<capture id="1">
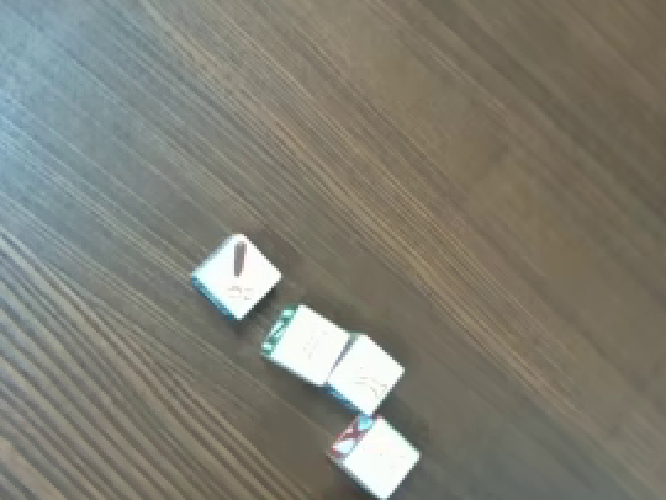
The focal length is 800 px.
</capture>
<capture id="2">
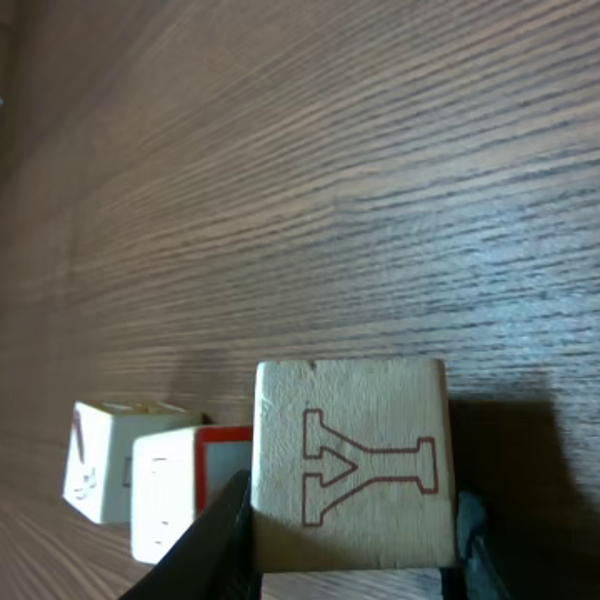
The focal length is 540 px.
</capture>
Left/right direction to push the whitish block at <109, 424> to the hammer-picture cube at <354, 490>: right.
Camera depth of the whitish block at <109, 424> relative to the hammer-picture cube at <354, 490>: farther.
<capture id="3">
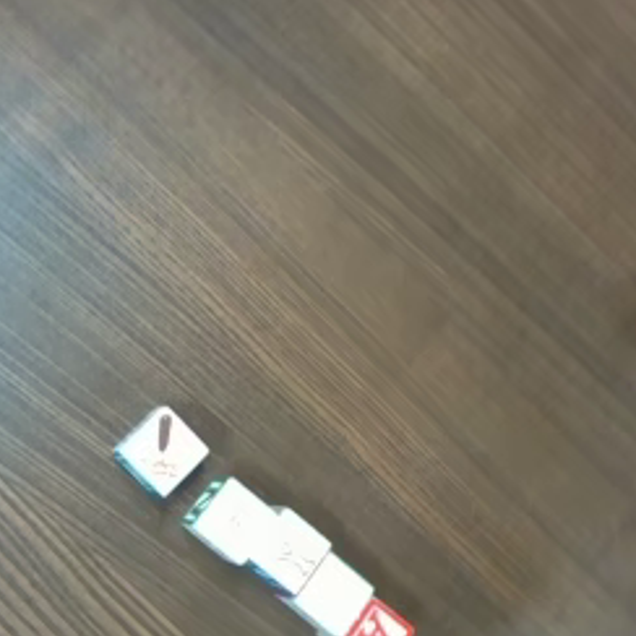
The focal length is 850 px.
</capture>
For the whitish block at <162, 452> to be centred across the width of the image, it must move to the right.
